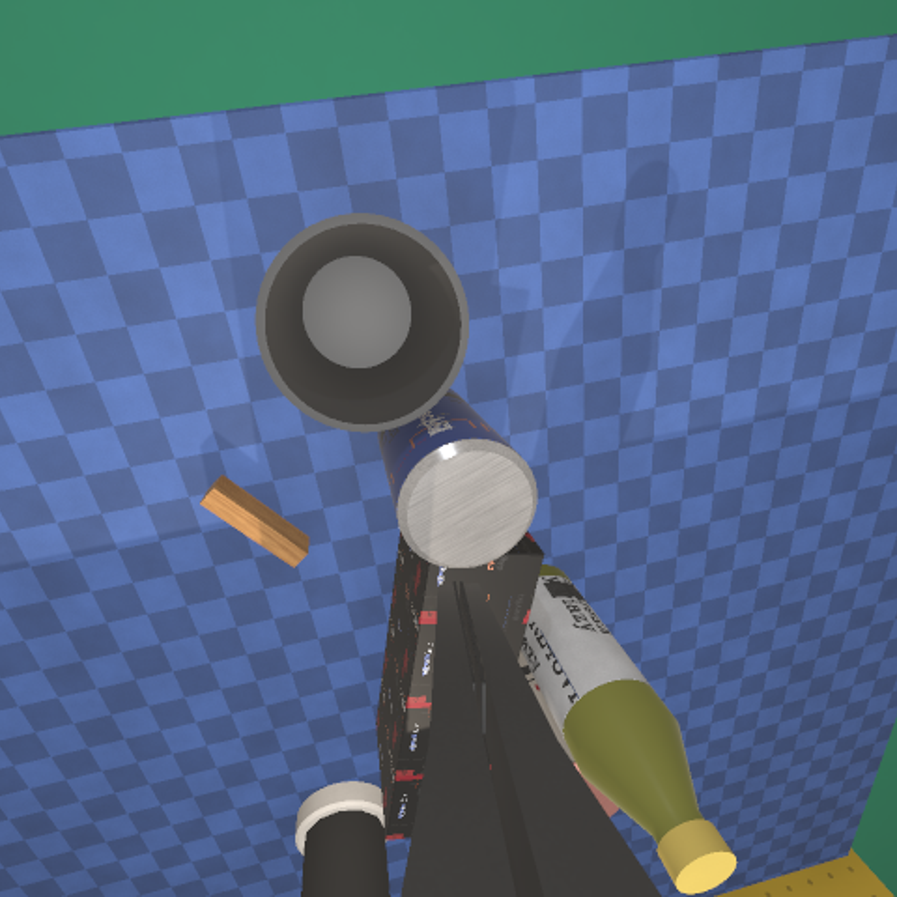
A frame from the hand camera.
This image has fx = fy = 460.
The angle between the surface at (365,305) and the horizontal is 0 degrees.
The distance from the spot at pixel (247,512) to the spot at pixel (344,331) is 13 centimetres.
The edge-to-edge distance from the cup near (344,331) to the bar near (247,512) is 10 centimetres.
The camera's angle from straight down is 24 degrees.
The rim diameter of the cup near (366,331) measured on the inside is 8 centimetres.
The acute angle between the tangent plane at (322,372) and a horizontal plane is 82 degrees.
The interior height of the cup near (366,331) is 9 centimetres.
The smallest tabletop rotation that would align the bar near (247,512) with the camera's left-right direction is 47 degrees.
